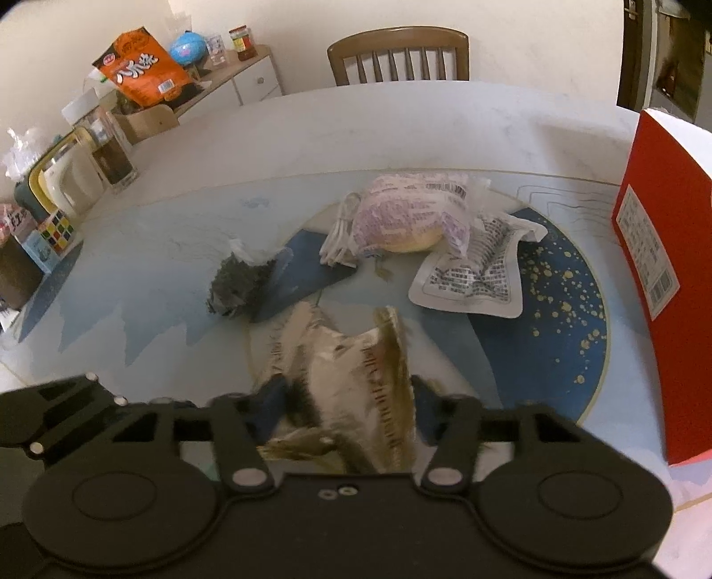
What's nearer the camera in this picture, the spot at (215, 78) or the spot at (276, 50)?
the spot at (215, 78)
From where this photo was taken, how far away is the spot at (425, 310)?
0.203 meters
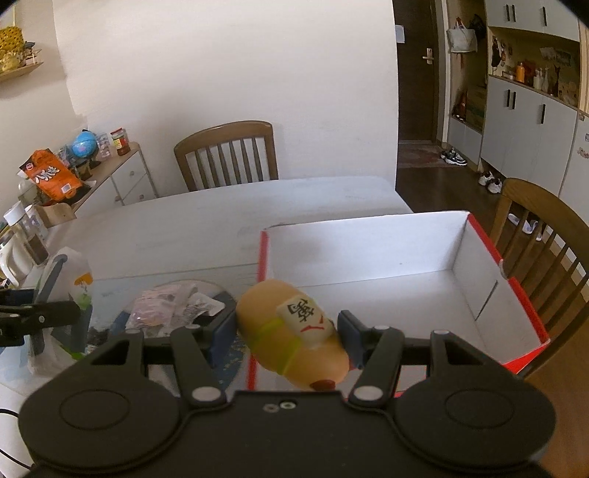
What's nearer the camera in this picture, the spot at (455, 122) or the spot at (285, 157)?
the spot at (285, 157)
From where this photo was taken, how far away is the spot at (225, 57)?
0.944 meters
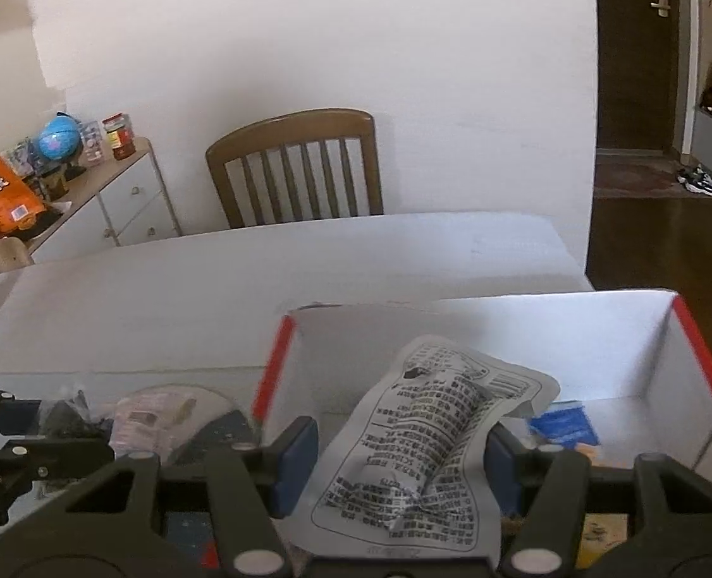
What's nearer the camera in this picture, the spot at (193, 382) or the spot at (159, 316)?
the spot at (193, 382)
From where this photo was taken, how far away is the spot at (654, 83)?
2.298 meters
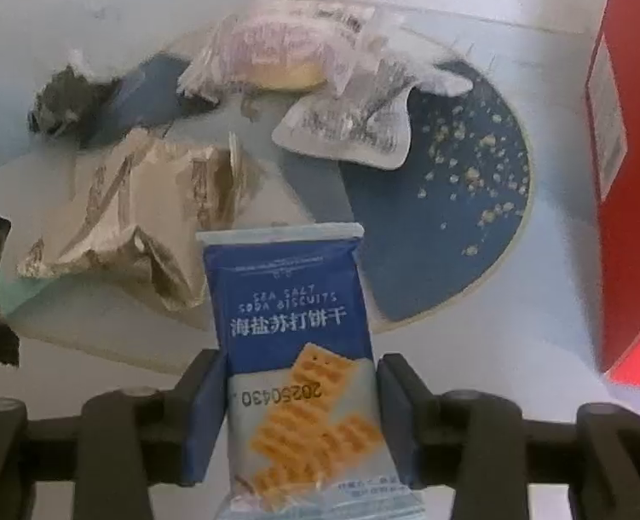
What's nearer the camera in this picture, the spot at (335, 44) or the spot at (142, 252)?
the spot at (142, 252)
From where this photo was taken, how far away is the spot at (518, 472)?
0.075 meters
